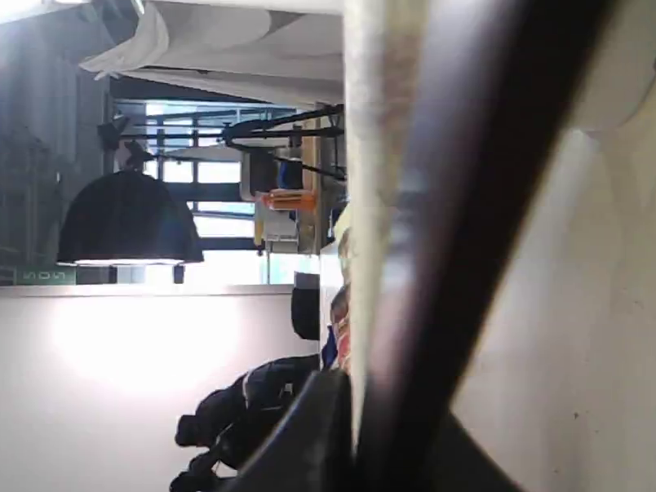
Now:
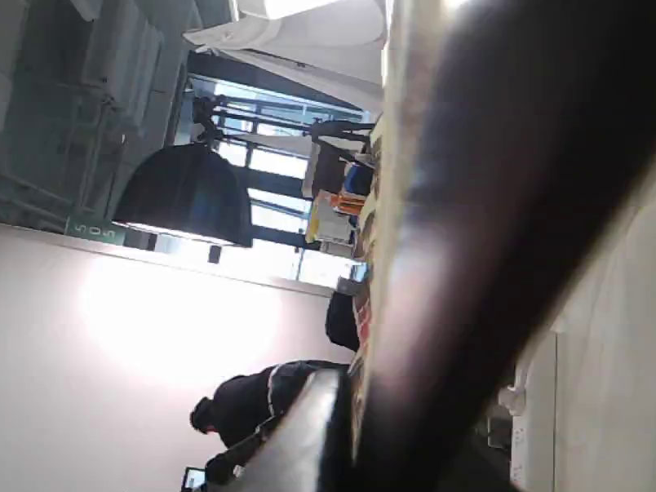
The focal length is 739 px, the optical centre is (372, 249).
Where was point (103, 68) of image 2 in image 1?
[22, 111]
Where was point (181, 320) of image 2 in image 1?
[148, 346]
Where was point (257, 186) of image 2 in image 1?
[201, 198]
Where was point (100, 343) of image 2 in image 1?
[72, 385]
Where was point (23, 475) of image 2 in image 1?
out of view
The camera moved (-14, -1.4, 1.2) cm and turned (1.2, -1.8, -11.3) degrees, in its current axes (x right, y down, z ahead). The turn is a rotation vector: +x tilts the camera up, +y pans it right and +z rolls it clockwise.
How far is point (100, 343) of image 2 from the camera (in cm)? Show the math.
Same point in image 1: (72, 385)
Lens distortion: small
With the camera's turn undone = (72, 385) rotated by (-1.2, 1.8, 11.3) degrees = (76, 340)
Parallax in x = 76 - 100 = -24 px
Pixels from centre = 76 - 372 = -296 px
Depth = (focal length * move right - pixels from centre * move ahead) / parallax = (739 * (-14) - (-296) * 1.2) / (-24) = (-10346 - (-355.2)) / (-24) = -9990.8 / (-24) = 416.3 cm
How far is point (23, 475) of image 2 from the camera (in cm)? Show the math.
Same point in image 1: out of view, so can't triangulate
Depth by eye ~ 409.6 cm
